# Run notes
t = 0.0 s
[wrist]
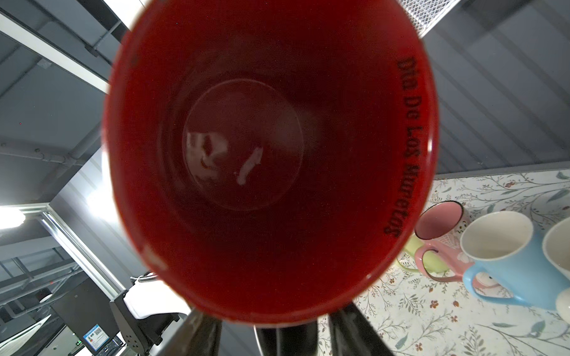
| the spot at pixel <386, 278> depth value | 571 mm |
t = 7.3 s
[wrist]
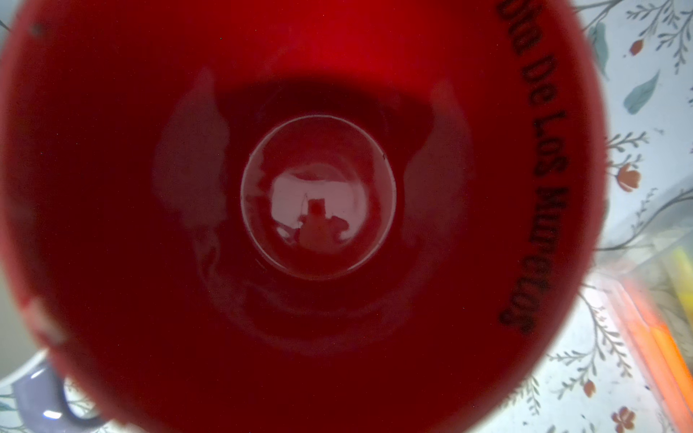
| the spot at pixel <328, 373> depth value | 74 mm |
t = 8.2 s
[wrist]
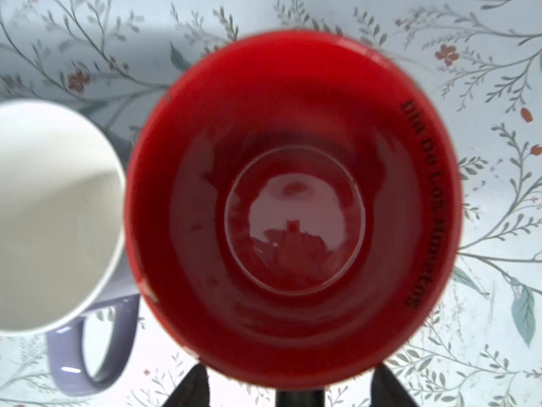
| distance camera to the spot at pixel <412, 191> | 108 mm |
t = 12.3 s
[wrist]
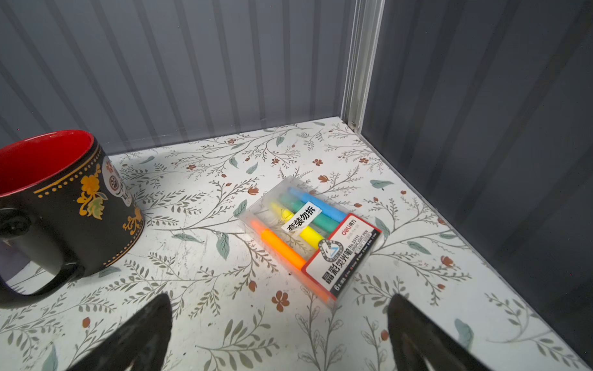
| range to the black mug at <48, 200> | 166 mm |
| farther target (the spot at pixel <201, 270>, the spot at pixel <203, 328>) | the spot at pixel <201, 270> |
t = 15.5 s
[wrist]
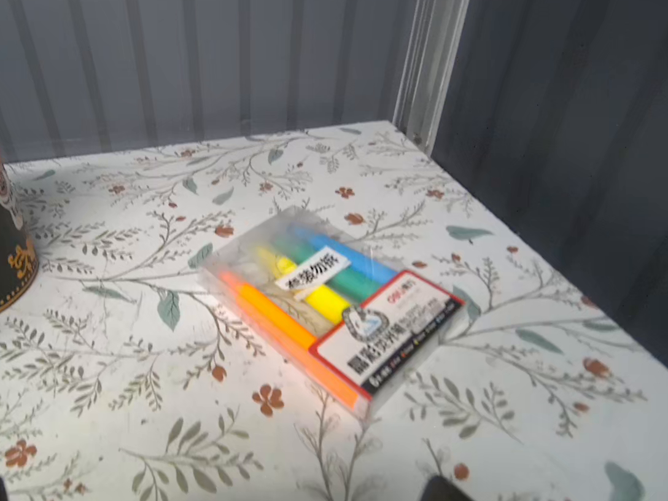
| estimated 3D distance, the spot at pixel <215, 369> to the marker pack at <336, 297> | 81 mm |
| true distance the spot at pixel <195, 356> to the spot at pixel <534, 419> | 173 mm |
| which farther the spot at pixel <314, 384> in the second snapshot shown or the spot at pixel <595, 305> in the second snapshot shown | the spot at pixel <595, 305> in the second snapshot shown |
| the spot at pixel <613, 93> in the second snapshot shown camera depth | 155 mm |
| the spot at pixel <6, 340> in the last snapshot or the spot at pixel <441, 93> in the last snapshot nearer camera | the spot at pixel <6, 340> in the last snapshot |
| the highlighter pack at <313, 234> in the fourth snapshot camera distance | 240 mm |
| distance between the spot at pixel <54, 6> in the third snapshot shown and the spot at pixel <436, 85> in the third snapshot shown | 279 mm |
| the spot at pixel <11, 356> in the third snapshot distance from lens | 211 mm |
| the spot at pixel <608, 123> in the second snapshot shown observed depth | 156 mm |
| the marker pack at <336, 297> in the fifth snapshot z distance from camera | 256 mm |
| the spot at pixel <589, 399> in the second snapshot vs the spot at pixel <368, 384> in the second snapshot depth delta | 93 mm |
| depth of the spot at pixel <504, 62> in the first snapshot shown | 394 mm |
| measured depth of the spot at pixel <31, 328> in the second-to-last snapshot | 184 mm |
